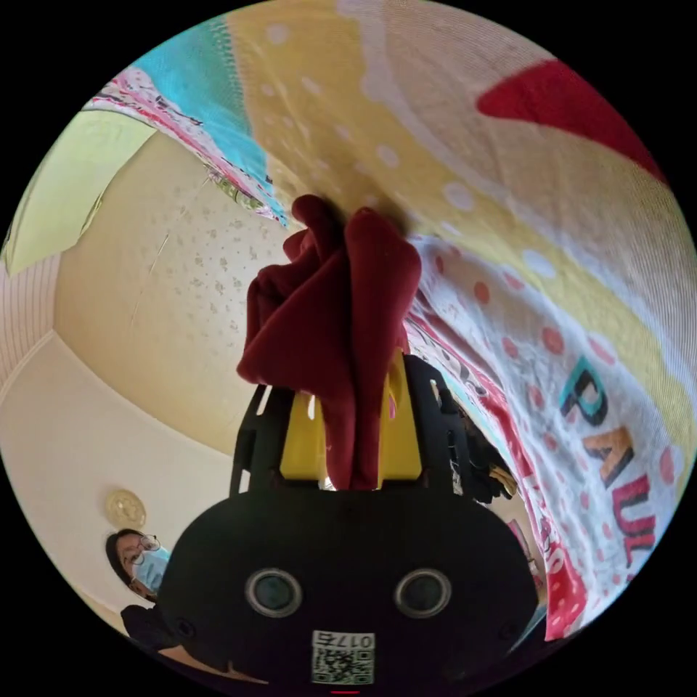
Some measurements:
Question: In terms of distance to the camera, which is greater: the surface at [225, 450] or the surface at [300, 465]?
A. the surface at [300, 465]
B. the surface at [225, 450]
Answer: B

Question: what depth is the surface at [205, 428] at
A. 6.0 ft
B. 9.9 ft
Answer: A

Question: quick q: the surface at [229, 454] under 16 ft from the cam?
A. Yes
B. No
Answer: A

